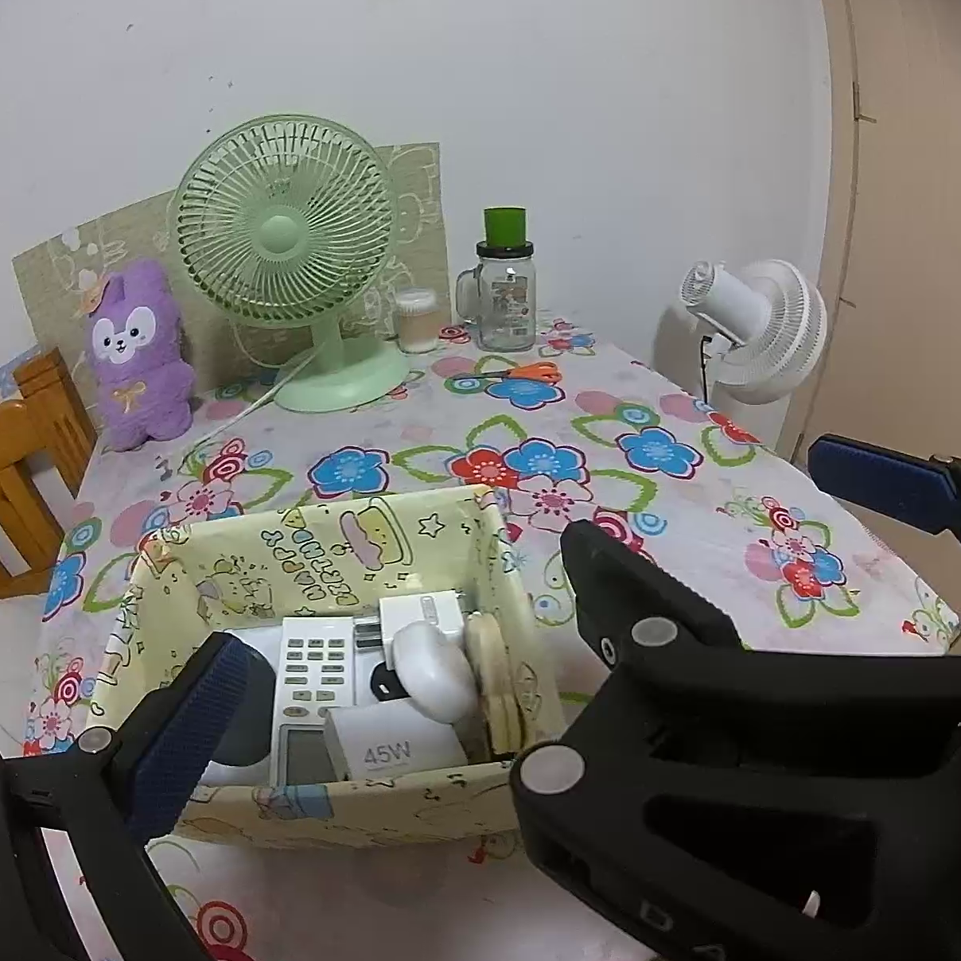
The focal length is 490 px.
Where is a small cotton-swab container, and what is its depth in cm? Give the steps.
Location: (416, 320)
Opposite edges: (394, 320), (443, 320)
Size in pixels = 443 − 394 = 49 px
Real size ≈ 6.5 cm
Distance from the camera = focal length × real size ÷ size in pixels = 490 × 6.5 ÷ 49 = 65.0 cm
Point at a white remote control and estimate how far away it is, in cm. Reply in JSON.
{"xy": [312, 676], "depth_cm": 24.8}
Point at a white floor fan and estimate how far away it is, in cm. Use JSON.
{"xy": [752, 323], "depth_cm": 68.9}
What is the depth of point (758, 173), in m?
0.706
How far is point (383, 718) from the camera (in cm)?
20.8
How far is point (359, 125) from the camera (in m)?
0.483
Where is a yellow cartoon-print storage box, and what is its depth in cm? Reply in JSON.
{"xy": [314, 554], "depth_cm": 25.9}
